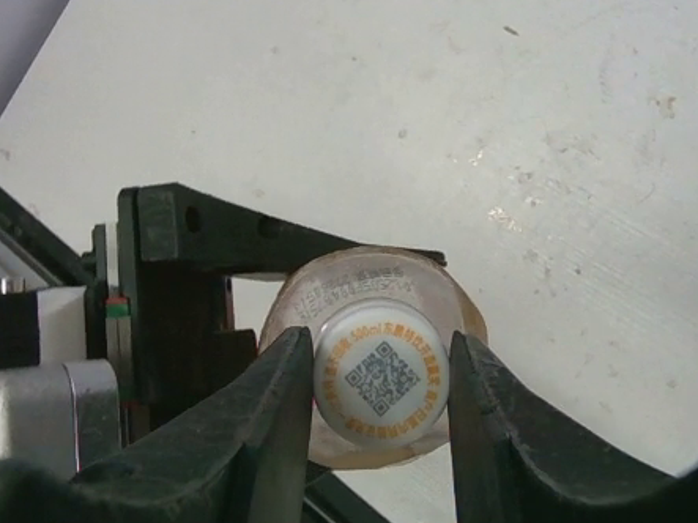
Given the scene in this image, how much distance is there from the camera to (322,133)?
1.791ft

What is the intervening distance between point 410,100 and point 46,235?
35.7cm

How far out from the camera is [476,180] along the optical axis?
49.6 cm

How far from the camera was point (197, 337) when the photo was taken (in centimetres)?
21.9

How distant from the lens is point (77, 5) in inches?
25.74

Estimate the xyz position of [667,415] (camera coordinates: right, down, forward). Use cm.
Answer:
(20.7, 10.0, 43.2)

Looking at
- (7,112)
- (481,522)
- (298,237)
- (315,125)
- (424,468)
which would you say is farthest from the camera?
(7,112)

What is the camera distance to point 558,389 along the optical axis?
459 millimetres

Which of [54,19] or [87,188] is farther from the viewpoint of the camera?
[54,19]

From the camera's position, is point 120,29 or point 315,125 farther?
point 120,29

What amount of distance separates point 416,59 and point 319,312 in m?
0.400

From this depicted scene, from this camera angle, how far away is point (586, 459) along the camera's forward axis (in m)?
0.077

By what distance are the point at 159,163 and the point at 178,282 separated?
1.361 feet

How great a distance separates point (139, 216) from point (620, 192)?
360 millimetres

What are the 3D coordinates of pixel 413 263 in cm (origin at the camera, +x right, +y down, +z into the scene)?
(1.8, 0.1, 18.5)

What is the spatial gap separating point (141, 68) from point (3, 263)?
221 mm

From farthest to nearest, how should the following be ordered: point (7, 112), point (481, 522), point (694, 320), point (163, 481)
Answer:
point (7, 112) > point (694, 320) > point (481, 522) > point (163, 481)

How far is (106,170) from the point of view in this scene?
2.034ft

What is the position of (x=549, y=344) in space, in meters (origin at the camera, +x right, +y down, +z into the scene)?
(0.138, 0.057, 0.464)

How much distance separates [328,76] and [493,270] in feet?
0.677

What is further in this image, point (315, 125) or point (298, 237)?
point (315, 125)

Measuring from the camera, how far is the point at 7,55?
0.666 meters

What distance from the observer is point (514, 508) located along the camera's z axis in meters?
0.070
